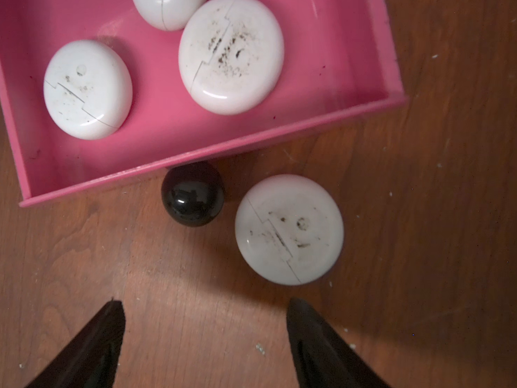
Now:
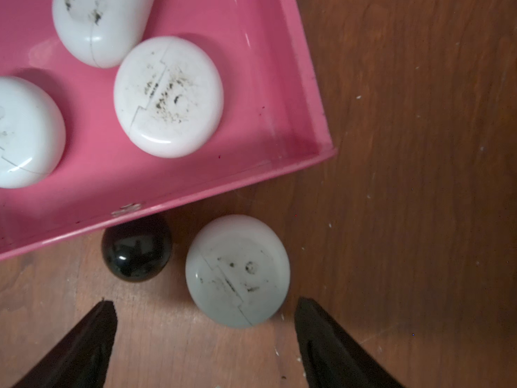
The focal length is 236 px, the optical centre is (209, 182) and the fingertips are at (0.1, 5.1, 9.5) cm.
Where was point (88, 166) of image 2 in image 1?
[151, 122]
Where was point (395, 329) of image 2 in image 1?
[463, 312]
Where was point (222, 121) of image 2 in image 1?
[280, 79]
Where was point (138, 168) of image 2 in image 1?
[197, 125]
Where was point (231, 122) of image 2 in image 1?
[289, 82]
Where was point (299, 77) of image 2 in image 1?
[370, 22]
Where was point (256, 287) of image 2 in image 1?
[307, 243]
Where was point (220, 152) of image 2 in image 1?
[275, 113]
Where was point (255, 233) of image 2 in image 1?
[308, 190]
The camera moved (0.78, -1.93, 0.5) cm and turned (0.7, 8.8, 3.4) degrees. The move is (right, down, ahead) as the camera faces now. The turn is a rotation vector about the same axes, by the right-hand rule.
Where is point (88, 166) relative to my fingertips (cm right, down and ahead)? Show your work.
In image 1: (151, 122)
Lens distortion: small, but non-square pixels can throw off triangulation
Depth ≈ 12.6 cm
Right of the camera = (x - centre x) × depth / focal length = (88 - 209) × 12.6 / 236 = -6.5 cm
Down from the camera = (y - centre y) × depth / focal length = (166 - 182) × 12.6 / 236 = -0.9 cm
Offset = (right, down, depth) - fingertips = (-6.5, -0.9, 12.6) - (0.1, 5.1, 9.5) = (-6.6, -6.0, 3.1) cm
Between the fingers? no
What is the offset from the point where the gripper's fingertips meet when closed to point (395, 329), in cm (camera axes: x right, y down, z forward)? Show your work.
In image 1: (463, 312)
Lens distortion: small
With the camera's turn undone = (463, 312) rotated by (-0.7, -8.8, -3.4) degrees = (403, 286)
Parallax in y = 286 - 329 = -43 px
Pixels from centre = 286 - 182 = 104 px
Depth = (focal length × move down - pixels from centre × move ahead) / parallax = (236 × (-1.93) - 104 × 0.5) / (-43) = (-455.48 - 52) / (-43) = -507.48 / (-43) = 11.8 cm
Right of the camera ≈ 9.4 cm
Down from the camera ≈ 6.9 cm
Offset = (right, down, depth) - fingertips = (9.4, 6.9, 11.8) - (0.1, 5.1, 9.5) = (9.3, 1.8, 2.3) cm
Between the fingers? no
